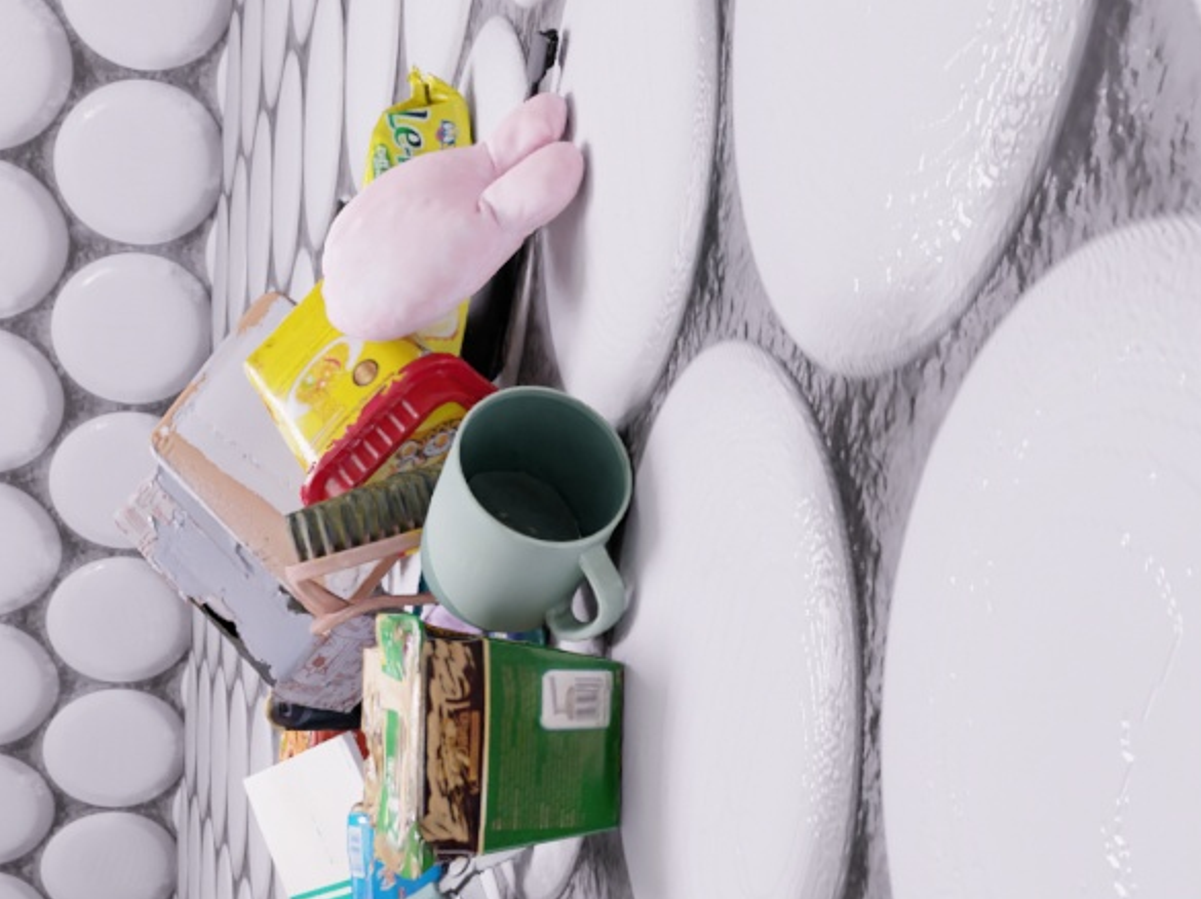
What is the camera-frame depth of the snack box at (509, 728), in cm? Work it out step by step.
Opposite edges: (408, 614), (408, 873)
Actual span across the line of sight ≈ 12.1 cm
Span in the image = 873 - 614 = 259 px
Focal length ≈ 1880 px
Distance = focal length · actual span / span in the image = 1880 · 12.1 / 259 = 87.8 cm
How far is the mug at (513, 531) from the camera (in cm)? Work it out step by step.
Opposite edges: (524, 385), (524, 635)
Actual span across the line of sight ≈ 11.7 cm
Span in the image = 635 - 385 = 250 px
Distance = focal length · actual span / span in the image = 1880 · 11.7 / 250 = 88.0 cm
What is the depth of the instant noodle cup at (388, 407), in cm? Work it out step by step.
Opposite edges: (314, 285), (313, 561)
Actual span across the line of sight ≈ 15.3 cm
Span in the image = √((314 - 313)² + (561 - 285)²) = 276 px
Distance = focal length · actual span / span in the image = 1880 · 15.3 / 276 = 104.2 cm
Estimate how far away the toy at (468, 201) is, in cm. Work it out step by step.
Opposite edges: (326, 315), (569, 113)
Actual span across the line of sight ≈ 16.4 cm
Span in the image = √((569 - 326)² + (315 - 113)²) = 316 px
Distance = focal length · actual span / span in the image = 1880 · 16.4 / 316 = 97.6 cm
